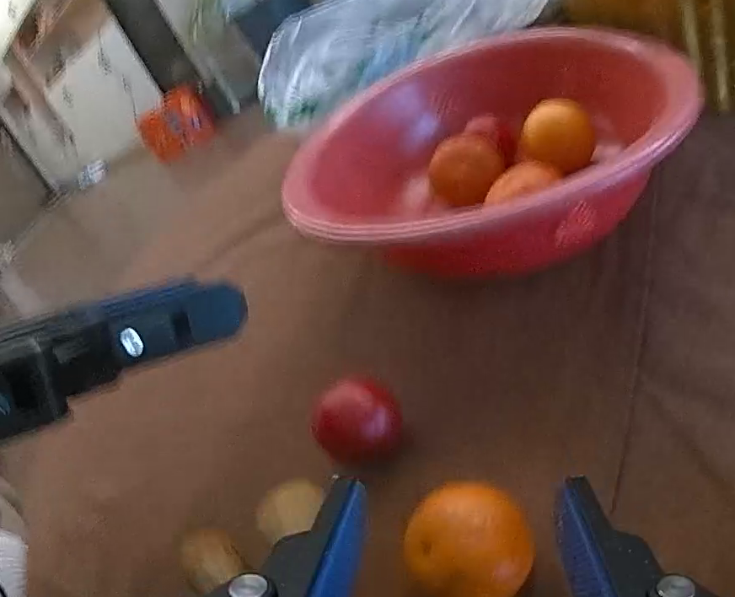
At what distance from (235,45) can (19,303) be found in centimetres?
207.2

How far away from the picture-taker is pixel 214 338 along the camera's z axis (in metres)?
0.15

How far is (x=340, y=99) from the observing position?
1.073ft

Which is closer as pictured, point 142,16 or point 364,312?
point 364,312

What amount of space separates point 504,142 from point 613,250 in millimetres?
95

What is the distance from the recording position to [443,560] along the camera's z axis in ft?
0.38

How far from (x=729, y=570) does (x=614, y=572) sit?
6.6 centimetres

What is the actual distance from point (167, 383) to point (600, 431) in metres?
0.24

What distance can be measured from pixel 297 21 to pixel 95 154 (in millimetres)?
4487

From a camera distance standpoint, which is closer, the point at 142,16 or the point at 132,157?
the point at 142,16

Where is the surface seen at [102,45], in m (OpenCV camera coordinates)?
(-1.939, -1.815, 3.007)

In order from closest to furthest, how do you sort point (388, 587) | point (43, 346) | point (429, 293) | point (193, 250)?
1. point (43, 346)
2. point (388, 587)
3. point (429, 293)
4. point (193, 250)

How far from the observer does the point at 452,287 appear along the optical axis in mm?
227

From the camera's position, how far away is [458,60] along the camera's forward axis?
0.939ft

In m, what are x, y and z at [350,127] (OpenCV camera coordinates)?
(-0.012, -0.096, 0.282)

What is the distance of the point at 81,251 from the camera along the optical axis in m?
2.66

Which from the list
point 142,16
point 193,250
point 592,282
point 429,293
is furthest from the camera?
point 142,16

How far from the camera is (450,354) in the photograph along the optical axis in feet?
0.66

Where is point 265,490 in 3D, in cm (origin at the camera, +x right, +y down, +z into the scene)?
(-4.3, 7.5, 19.5)

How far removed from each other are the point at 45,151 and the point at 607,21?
5.48 meters

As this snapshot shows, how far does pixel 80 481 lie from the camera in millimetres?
265

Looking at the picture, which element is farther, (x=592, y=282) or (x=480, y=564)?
(x=592, y=282)

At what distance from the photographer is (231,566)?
15.9 cm
